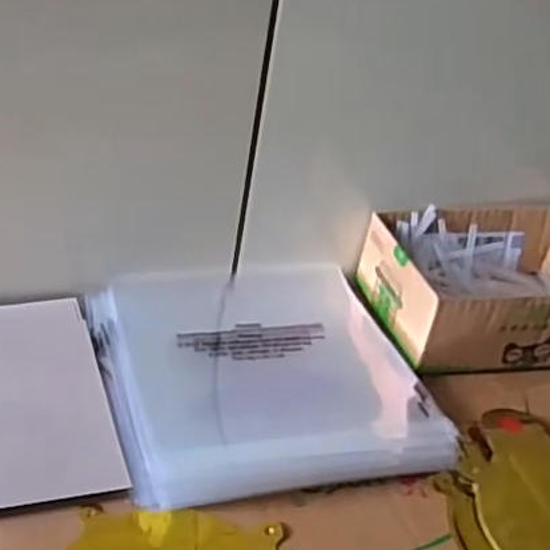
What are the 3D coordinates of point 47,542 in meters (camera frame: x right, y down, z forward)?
(-0.132, 0.156, 0.425)

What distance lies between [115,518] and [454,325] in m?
0.279

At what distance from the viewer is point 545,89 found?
0.701 m

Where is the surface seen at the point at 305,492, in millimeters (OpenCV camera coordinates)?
(19, 138, 488)

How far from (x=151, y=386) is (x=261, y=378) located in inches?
3.26

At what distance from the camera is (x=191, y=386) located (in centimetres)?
53.1

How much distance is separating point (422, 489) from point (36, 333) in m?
0.294

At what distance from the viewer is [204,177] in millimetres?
614

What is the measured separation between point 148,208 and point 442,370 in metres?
0.266

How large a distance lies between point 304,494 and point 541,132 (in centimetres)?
40.9

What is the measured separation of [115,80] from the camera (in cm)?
58.2

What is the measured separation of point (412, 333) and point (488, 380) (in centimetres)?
7.8

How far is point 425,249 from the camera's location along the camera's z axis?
25.61 inches

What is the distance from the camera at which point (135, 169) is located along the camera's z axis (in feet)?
2.019

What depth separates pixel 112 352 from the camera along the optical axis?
544 millimetres

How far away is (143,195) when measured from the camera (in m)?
0.624

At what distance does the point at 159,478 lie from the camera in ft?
1.502

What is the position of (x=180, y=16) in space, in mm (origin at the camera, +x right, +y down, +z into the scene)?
(-69, -186, 558)
